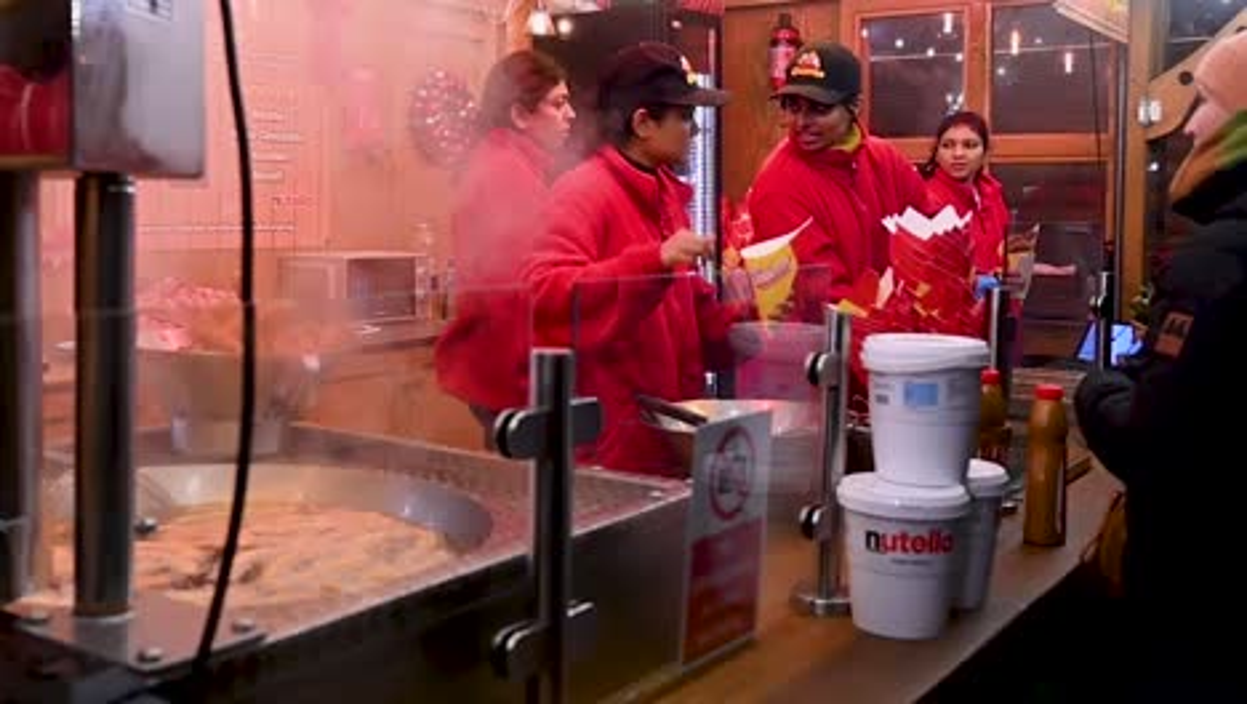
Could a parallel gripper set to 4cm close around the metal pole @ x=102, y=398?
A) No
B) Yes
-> A
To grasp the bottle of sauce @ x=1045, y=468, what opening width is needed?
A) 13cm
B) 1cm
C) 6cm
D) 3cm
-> C
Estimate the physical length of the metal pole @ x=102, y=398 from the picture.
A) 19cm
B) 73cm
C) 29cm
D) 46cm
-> D
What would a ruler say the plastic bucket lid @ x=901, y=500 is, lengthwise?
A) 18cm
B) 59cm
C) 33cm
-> A
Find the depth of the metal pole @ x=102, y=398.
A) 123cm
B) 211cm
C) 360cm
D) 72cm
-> B
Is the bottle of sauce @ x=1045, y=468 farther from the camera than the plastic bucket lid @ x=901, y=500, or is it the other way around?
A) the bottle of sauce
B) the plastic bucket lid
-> A
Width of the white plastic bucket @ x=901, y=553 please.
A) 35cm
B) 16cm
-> B
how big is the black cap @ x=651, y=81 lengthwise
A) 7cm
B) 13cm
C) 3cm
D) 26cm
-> D
